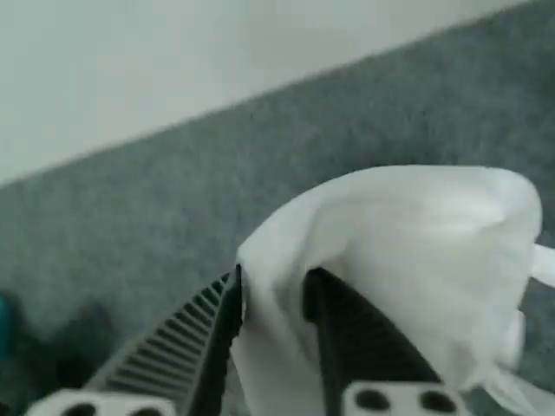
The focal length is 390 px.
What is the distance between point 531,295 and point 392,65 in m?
0.23

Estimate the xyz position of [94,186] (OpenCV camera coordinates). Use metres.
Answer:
(-0.175, -0.019, 0.395)

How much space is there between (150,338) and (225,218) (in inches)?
10.60

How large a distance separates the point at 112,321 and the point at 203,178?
152mm

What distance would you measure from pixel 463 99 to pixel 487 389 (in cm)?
23.9

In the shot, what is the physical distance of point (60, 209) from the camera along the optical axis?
39.8cm

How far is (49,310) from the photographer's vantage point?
14.50 inches

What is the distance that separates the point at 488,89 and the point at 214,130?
252mm

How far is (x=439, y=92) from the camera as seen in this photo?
0.36m

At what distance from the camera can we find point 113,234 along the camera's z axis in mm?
378

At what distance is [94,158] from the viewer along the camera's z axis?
406mm

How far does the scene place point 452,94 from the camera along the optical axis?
1.175ft

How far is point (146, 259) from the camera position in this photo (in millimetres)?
365

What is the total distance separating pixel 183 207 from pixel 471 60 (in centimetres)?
30.1

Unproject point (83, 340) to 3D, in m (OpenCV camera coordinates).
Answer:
(-0.166, 0.120, 0.354)

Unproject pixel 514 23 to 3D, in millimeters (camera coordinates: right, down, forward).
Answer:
(232, -173, 374)

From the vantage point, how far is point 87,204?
1.287ft

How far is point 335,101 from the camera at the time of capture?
1.214 feet
